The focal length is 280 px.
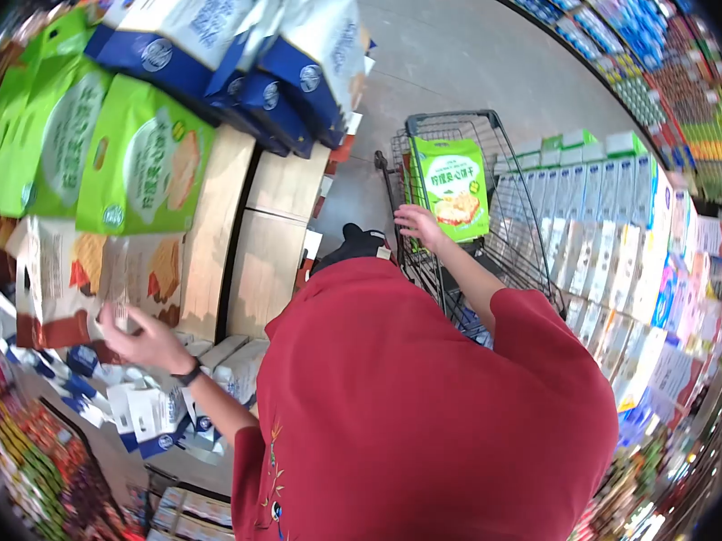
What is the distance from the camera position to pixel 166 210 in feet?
1.620

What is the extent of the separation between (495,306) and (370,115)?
5.063 feet

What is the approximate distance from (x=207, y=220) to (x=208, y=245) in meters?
0.065

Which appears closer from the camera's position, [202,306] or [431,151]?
[202,306]

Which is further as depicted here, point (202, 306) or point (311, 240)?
point (311, 240)

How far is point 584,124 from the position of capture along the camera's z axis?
156.8 cm

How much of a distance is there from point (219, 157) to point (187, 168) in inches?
4.44

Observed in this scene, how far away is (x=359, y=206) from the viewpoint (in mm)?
1591

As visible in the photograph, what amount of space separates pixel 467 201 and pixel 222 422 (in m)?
0.949

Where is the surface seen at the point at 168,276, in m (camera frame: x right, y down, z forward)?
(-0.487, 0.017, 0.584)

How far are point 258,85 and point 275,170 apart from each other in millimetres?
408

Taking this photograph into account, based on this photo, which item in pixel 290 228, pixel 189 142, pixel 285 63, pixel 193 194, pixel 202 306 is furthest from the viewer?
pixel 290 228

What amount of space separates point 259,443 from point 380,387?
26.1 cm

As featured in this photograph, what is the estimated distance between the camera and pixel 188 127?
46.1 centimetres

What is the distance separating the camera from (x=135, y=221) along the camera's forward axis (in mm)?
397

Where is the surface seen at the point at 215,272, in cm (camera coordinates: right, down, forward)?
(-38.6, 0.6, 67.0)

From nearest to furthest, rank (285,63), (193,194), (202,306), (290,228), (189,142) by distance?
(285,63) → (189,142) → (193,194) → (202,306) → (290,228)

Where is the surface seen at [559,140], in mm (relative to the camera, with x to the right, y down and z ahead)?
(992, -638, 1011)

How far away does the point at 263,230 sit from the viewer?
2.610ft

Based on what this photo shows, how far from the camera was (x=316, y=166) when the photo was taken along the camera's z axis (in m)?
0.781

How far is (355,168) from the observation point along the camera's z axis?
1.568 meters

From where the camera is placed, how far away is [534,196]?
1185 millimetres

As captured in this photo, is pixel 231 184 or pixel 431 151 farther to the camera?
pixel 431 151
